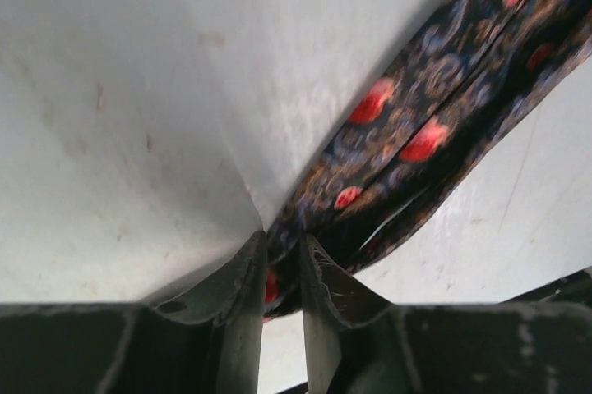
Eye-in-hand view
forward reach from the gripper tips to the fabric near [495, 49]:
3.1 centimeters
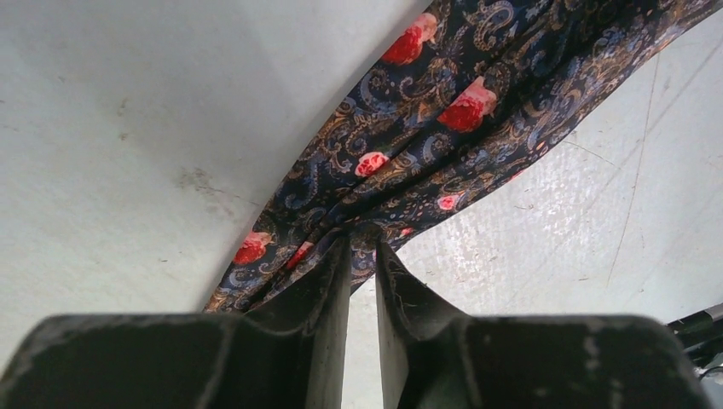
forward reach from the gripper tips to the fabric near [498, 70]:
2.6 centimeters
